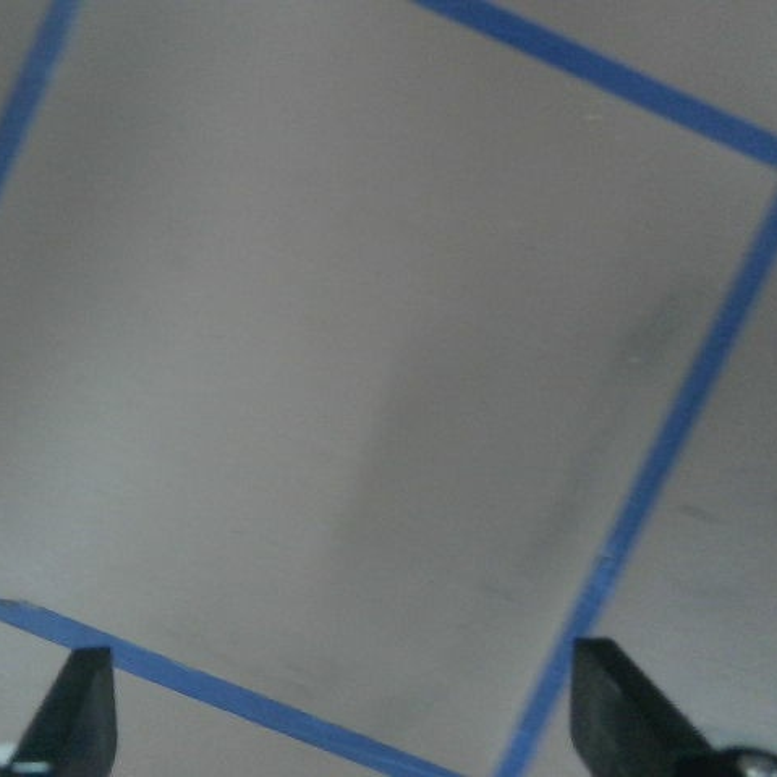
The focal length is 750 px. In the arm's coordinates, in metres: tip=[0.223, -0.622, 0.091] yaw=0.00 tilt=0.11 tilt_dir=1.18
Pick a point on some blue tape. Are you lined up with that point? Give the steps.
Blue tape: at (751, 136)
Spot straight below the gripper: (307, 557)
Error right in the picture ≈ 0.147 m
Error up in the picture ≈ 0.137 m
Picture right, in the arm's axes = (cos(yaw), sin(yaw)) = (cos(0.00), sin(0.00)) = (1.000, 0.000)
Picture up, in the arm's axes = (-sin(yaw), cos(yaw)) = (0.000, 1.000)
Move = error right * picture right + error up * picture up = 0.147 * (1.000, 0.000) + 0.137 * (0.000, 1.000) = (0.147, 0.137) m
Goal = tip + move = (0.223, -0.622) + (0.147, 0.137) = (0.370, -0.485) m
Length of the move = sqrt(0.147^2 + 0.137^2) = 0.201 m
Lined up (within 0.02 m)? 0.201 >= 0.02, so no
